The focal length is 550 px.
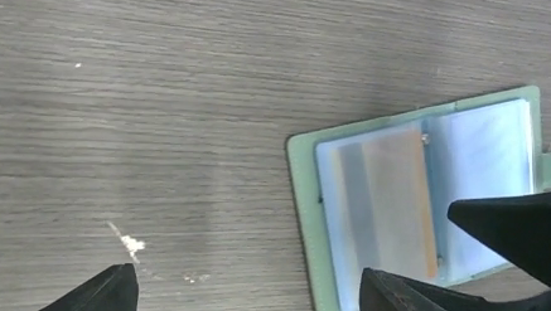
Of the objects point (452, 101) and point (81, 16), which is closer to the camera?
point (81, 16)

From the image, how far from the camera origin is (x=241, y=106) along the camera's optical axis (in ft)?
0.868

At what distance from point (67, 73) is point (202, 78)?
5.9cm

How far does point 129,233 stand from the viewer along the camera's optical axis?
0.248 m

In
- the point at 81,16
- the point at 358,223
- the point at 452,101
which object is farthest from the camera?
the point at 452,101

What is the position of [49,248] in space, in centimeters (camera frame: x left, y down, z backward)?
(10.0, 4.1, -23.5)

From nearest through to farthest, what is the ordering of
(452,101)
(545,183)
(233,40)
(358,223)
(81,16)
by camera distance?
(81,16) → (233,40) → (358,223) → (452,101) → (545,183)

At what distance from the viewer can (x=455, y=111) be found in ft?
1.004

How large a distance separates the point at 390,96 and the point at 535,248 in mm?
104

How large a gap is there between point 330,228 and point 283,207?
2.8 cm

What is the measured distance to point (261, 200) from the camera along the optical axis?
0.889ft

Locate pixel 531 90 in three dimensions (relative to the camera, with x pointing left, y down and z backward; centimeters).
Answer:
(-14.9, -3.7, -32.7)

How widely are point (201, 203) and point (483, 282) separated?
0.597ft

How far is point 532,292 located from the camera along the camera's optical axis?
343 mm

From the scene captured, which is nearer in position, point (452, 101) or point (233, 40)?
point (233, 40)

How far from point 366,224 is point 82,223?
14.3 cm

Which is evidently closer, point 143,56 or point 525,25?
point 143,56

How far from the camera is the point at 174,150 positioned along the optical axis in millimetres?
253

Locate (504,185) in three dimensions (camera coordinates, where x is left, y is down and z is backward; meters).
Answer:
(-0.132, 0.018, -0.318)

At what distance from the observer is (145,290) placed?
9.89 inches

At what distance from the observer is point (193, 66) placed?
10.05 inches

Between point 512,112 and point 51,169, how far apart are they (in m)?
0.249

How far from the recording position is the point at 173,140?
0.253 metres
